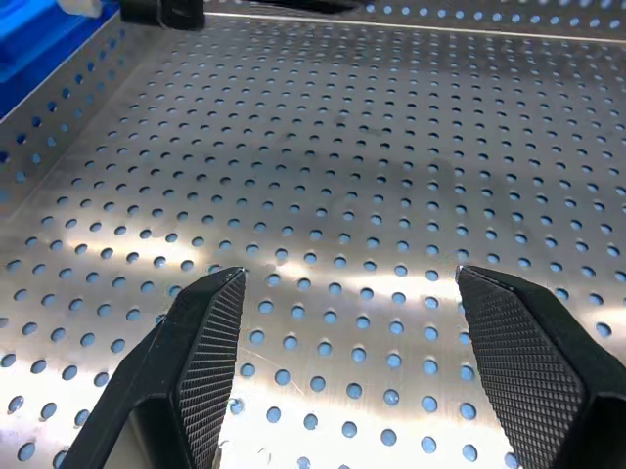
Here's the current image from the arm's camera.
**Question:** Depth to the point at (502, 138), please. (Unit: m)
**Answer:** 0.268 meters

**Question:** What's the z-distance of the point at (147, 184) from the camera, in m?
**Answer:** 0.246 meters

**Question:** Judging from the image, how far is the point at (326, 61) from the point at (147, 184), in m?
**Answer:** 0.186 meters

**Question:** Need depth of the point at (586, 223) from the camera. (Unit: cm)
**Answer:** 22.3 centimeters

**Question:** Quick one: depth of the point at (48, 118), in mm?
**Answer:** 247 millimeters

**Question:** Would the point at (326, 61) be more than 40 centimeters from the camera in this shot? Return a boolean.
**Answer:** false

